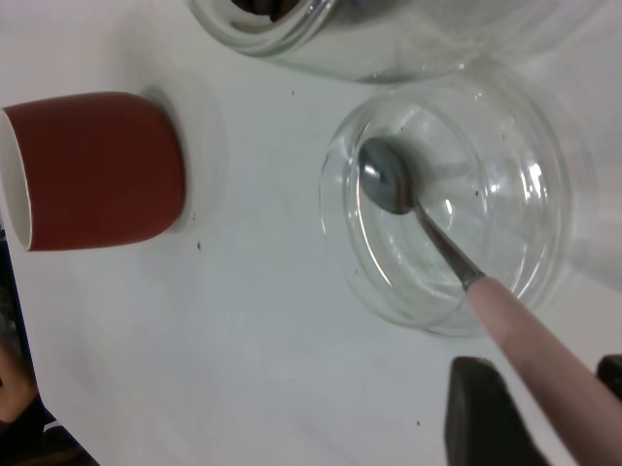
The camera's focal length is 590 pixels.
| deeper of the mug at (x=98, y=170) and the lid at (x=544, y=175) | mug |
| measured depth of point (x=54, y=433) (cm) | 199.6 |
| front-most of point (x=317, y=283), point (x=218, y=420) | point (x=317, y=283) |
